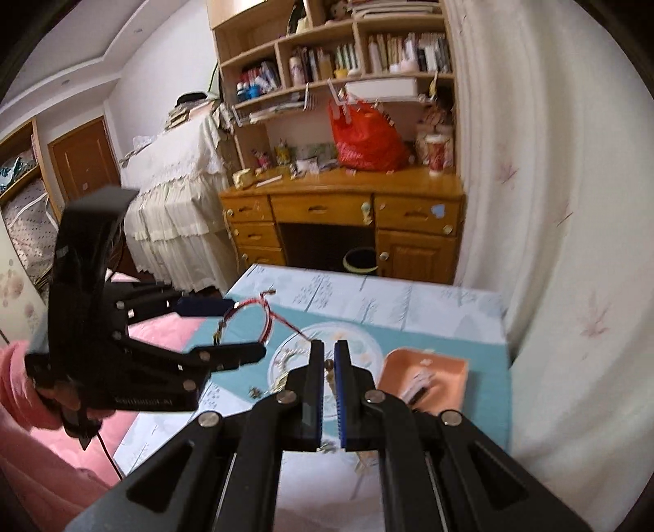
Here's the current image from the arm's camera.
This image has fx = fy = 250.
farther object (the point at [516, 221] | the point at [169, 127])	the point at [169, 127]
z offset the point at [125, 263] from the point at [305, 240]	27.2 inches
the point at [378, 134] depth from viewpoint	35.2 inches
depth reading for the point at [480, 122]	15.5 inches
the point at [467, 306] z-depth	18.6 inches
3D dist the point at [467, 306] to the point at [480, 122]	16.3 inches
